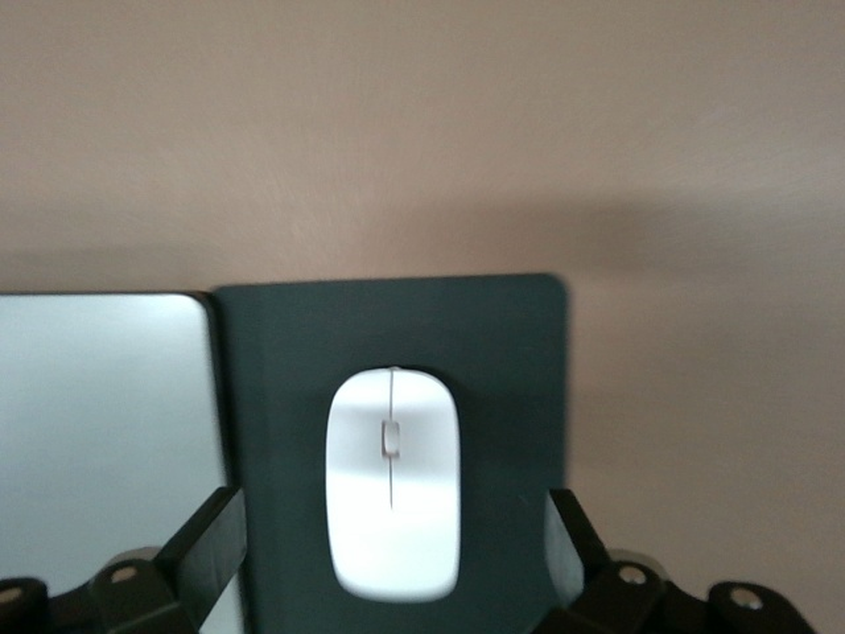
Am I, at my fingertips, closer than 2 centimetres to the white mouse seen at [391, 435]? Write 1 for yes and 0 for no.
0
